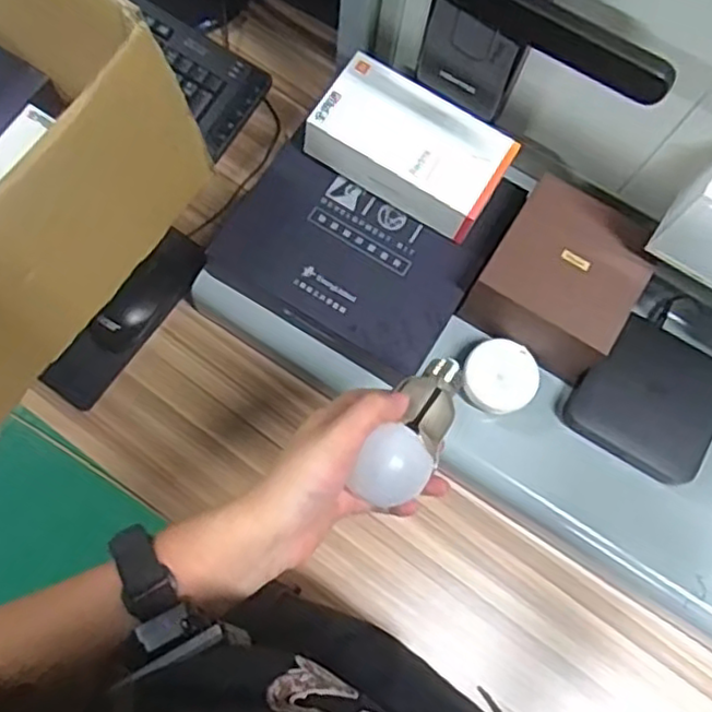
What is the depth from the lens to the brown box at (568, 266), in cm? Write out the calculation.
Edges: (628, 218), (540, 364)
True size across the view ≈ 13.9 cm
Size in the image = √((628 − 540)² + (364 − 218)²) = 170 px
Focal length ≈ 710 px
Distance from the camera = focal length × true size / size in the image = 710 × 13.9 / 170 = 58.1 cm
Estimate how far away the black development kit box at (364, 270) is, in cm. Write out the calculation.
Edges: (264, 170), (467, 294)
True size across the view ≈ 20.2 cm
Size in the image = √((467 − 264)² + (294 − 170)²) = 238 px
Distance from the camera = focal length × true size / size in the image = 710 × 20.2 / 238 = 60.3 cm
